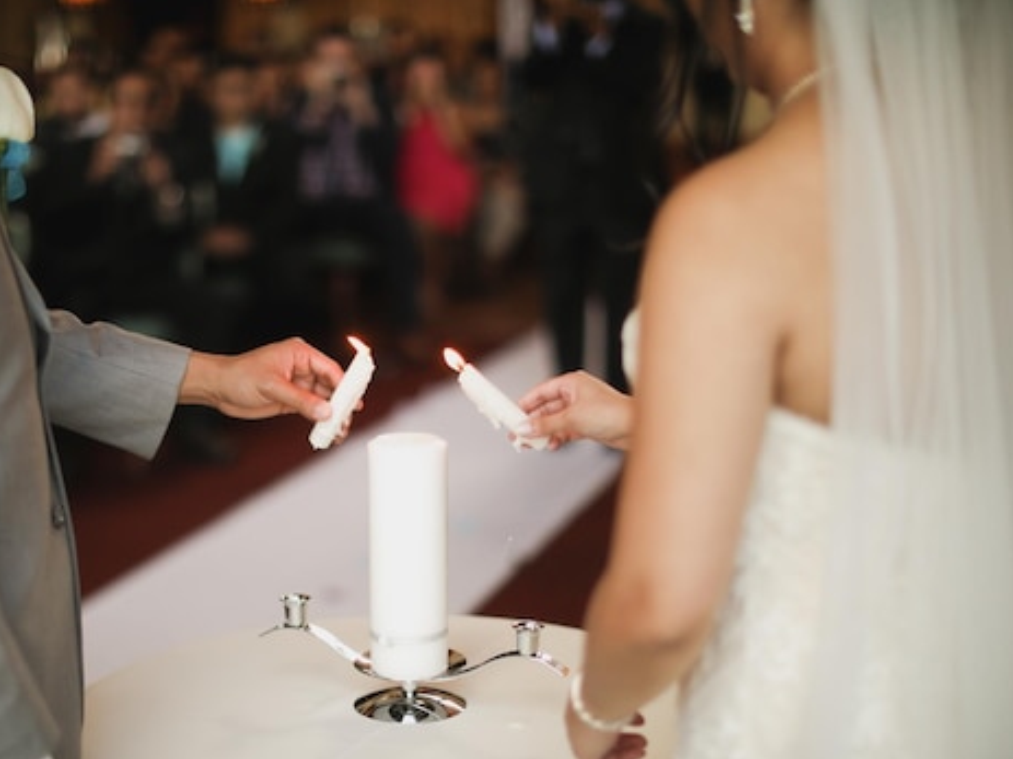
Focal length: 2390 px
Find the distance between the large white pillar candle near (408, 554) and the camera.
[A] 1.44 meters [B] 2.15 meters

[B] 2.15 meters

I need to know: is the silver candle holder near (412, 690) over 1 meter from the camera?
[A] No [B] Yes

[B] Yes

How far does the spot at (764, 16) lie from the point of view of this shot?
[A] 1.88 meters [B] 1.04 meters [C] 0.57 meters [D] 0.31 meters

[A] 1.88 meters

